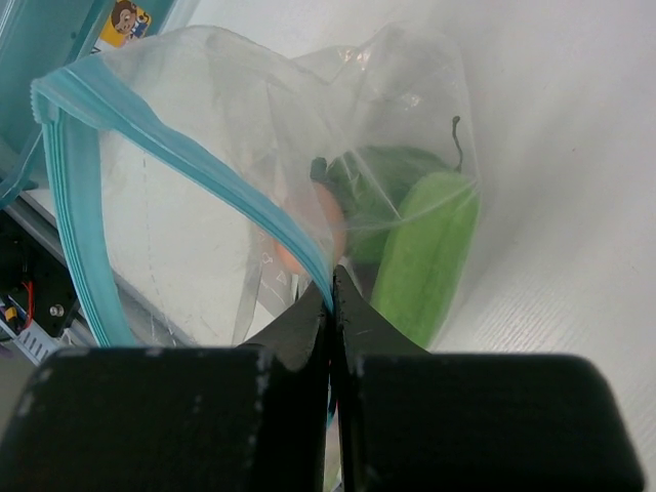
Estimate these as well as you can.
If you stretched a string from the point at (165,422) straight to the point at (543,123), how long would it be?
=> Approximately 13.6 inches.
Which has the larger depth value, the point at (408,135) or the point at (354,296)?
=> The point at (408,135).
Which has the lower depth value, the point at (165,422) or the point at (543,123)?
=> The point at (165,422).
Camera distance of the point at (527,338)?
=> Approximately 12.7 inches.
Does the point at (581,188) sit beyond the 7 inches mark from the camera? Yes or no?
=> Yes.
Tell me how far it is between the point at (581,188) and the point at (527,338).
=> Approximately 4.6 inches.
